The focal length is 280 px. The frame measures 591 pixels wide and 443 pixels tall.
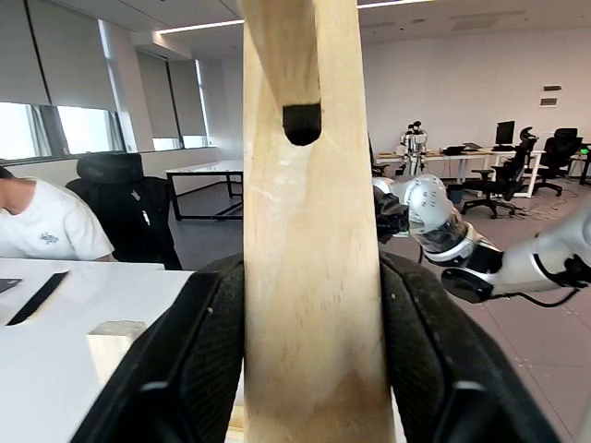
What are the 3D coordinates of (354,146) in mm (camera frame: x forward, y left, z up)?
(83, -15, 28)

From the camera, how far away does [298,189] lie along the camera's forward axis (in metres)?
0.08

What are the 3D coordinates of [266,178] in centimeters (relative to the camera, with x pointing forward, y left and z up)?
(8.4, 1.1, 1.8)

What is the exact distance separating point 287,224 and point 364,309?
32 mm

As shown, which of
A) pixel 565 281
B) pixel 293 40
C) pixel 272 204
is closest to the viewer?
pixel 293 40

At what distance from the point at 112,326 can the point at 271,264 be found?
192mm

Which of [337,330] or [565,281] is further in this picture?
[565,281]

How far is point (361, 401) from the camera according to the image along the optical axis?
74 mm

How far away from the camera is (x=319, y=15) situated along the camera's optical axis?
8.9 centimetres

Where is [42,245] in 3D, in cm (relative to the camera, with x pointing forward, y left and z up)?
(93.4, 87.6, -2.0)

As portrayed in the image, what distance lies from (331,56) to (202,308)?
0.273ft

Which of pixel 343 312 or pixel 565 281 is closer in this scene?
pixel 343 312

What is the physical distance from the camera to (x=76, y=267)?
0.85m

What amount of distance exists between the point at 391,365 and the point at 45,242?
1.23 metres

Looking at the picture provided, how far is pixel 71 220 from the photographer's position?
947 mm

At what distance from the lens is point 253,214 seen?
8.3cm

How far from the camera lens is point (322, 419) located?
74mm

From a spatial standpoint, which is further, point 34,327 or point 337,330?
point 34,327

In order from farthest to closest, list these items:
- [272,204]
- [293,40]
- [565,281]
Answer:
[565,281] → [272,204] → [293,40]

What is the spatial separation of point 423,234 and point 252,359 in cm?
36.1

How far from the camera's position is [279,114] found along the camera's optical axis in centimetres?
8.3

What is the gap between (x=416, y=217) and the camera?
38.0 cm

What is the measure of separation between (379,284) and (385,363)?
0.068 feet
